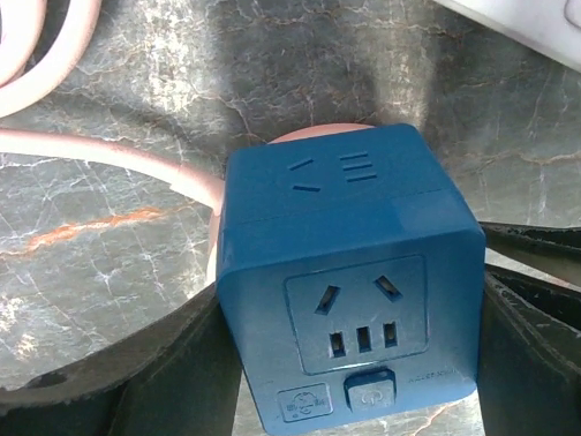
How broad is the blue plug at (347,276)? No need to be exact. Tell me briefly. Roughly 6 centimeters.
